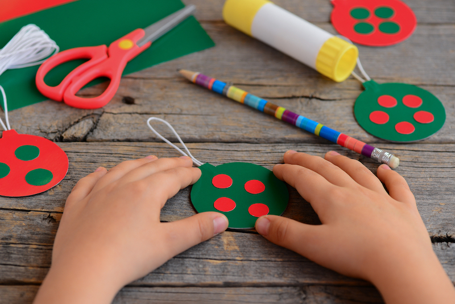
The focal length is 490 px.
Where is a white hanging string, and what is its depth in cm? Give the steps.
Position in the image: (170, 143)
Opposite edges: (149, 118), (201, 165)
Apparent size = sqrt((201 - 149)**2 + (165 - 118)**2) = 70 px
Actual size ~ 4.6 cm
Depth = focal length * actual size / apparent size = 490 * 4.6 / 70 = 32.2 cm
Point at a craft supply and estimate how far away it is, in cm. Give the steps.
Position in the image: (292, 117)
Opposite edges: (180, 71), (398, 163)
Apparent size = sqrt((398 - 180)**2 + (163 - 71)**2) = 237 px
Actual size ~ 16.3 cm
Depth = focal length * actual size / apparent size = 490 * 16.3 / 237 = 33.7 cm
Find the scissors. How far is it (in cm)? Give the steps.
Position in the image: (103, 63)
Opposite edges: (45, 95), (194, 9)
Apparent size = sqrt((194 - 45)**2 + (95 - 9)**2) = 172 px
Actual size ~ 12.5 cm
Depth = focal length * actual size / apparent size = 490 * 12.5 / 172 = 35.6 cm
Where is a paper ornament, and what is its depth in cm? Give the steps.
Position in the image: (233, 188)
Opposite edges: (147, 124), (282, 213)
Apparent size = sqrt((282 - 147)**2 + (213 - 124)**2) = 162 px
Actual size ~ 9.8 cm
Depth = focal length * actual size / apparent size = 490 * 9.8 / 162 = 29.6 cm
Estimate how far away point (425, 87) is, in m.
0.365
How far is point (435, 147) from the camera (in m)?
0.329
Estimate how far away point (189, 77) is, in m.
0.363
